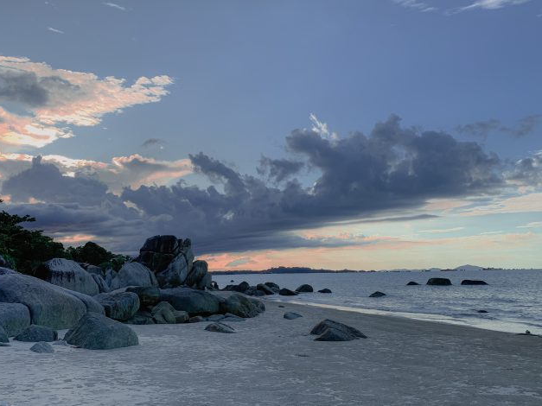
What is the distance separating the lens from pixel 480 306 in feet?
133

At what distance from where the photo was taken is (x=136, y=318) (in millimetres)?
20937

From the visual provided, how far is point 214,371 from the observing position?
34.2ft

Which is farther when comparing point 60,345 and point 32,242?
point 32,242

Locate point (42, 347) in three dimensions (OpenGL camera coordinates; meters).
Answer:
(-5.80, -3.68, -12.20)

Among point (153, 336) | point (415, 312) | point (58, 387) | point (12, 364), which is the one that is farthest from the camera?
point (415, 312)

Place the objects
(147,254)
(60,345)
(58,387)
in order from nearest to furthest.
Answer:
1. (58,387)
2. (60,345)
3. (147,254)

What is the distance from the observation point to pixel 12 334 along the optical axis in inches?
580

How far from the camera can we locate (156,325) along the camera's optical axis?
20.7 metres

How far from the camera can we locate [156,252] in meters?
47.0

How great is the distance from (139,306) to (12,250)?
2239 cm

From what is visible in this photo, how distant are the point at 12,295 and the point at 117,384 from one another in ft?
30.3

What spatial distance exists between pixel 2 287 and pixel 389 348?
42.3ft

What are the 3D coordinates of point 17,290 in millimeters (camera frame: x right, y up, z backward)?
(-8576, -2975, -16235)

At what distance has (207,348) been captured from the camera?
13.9m

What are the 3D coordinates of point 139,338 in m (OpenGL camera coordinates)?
(-4.27, -4.40, -15.70)

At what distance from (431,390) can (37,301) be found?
13124 mm

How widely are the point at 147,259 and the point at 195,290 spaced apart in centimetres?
2240

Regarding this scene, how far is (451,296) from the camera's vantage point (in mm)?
58114

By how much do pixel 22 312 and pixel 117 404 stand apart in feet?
31.3

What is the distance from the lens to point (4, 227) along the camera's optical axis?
145ft

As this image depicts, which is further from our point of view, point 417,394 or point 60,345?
point 60,345

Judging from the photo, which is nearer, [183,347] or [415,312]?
[183,347]
